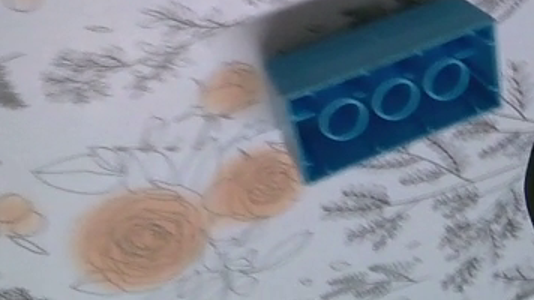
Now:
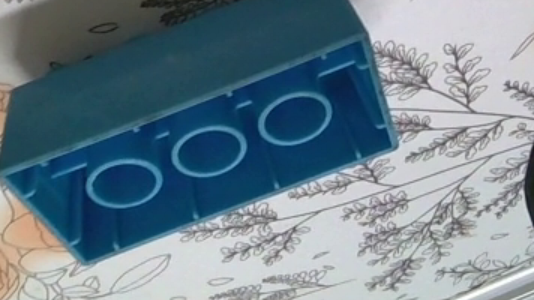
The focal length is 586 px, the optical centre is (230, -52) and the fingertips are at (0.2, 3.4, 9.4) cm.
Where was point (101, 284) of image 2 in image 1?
[257, 258]
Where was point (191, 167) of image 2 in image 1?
[385, 111]
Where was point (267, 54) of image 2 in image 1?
[438, 29]
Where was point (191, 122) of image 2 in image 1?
[389, 74]
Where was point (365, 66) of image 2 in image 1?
[492, 43]
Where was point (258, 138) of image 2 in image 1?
[424, 93]
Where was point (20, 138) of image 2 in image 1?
[294, 76]
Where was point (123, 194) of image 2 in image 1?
[342, 128]
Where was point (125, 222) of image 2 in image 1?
[337, 153]
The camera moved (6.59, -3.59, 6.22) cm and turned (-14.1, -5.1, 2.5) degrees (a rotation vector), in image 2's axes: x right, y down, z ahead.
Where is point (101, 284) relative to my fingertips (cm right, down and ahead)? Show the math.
In image 1: (257, 258)
Lens distortion: small
Corrected for the turn = (257, 258) rotated by (14.1, 5.1, -2.5) degrees = (314, 91)
Parallax in x = 314 - 101 = 213 px
Pixels from centre = 314 - 230 = 84 px
Depth = (focal length × move right - pixels from centre × move ahead) / parallax = (586 × 6.59 - 84 × 6.22) / 213 = (3861.74 - 522.48) / 213 = 3339.26 / 213 = 15.7 cm
Right of the camera = (x - centre x) × depth / focal length = (101 - 230) × 15.7 / 586 = -3.5 cm
Down from the camera = (y - centre y) × depth / focal length = (284 - (-52)) × 15.7 / 586 = 9.0 cm
Offset = (right, down, depth) - fingertips = (-3.5, 9.0, 15.7) - (0.2, 3.4, 9.4) = (-3.7, 5.6, 6.3) cm
Between the fingers? no
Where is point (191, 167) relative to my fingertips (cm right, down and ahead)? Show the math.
In image 1: (385, 111)
Lens distortion: small
Corrected for the turn = (385, 111) rotated by (14.1, 5.1, -2.5) degrees = (440, -43)
Parallax in x = 440 - 191 = 249 px
Pixels from centre = 440 - 230 = 210 px
Depth = (focal length × move right - pixels from centre × move ahead) / parallax = (586 × 6.59 - 210 × 6.22) / 249 = (3861.74 - 1306.2) / 249 = 2555.54 / 249 = 10.3 cm
Right of the camera = (x - centre x) × depth / focal length = (191 - 230) × 10.3 / 586 = -0.7 cm
Down from the camera = (y - centre y) × depth / focal length = (167 - (-52)) × 10.3 / 586 = 3.8 cm
Offset = (right, down, depth) - fingertips = (-0.7, 3.8, 10.3) - (0.2, 3.4, 9.4) = (-0.9, 0.4, 0.9) cm
Between the fingers? maybe
